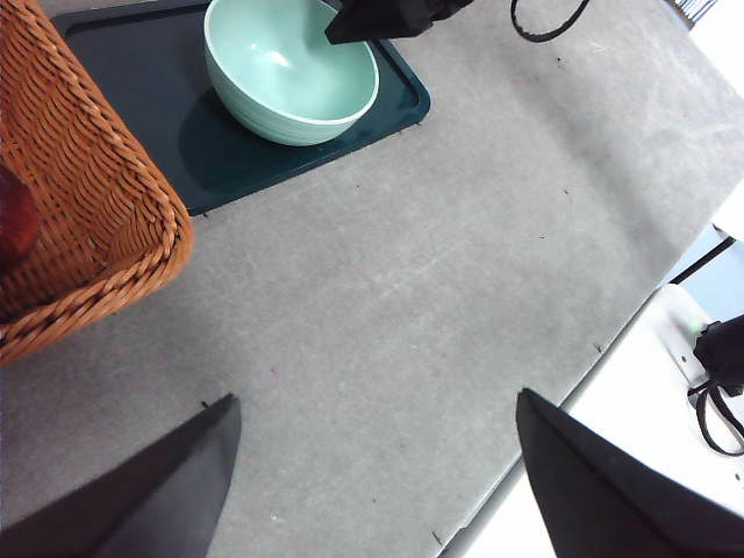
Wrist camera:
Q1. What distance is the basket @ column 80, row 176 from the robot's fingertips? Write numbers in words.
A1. two hundred forty-six millimetres

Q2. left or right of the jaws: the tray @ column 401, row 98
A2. right

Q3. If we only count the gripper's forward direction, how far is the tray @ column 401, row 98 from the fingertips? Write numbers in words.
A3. three hundred ninety millimetres

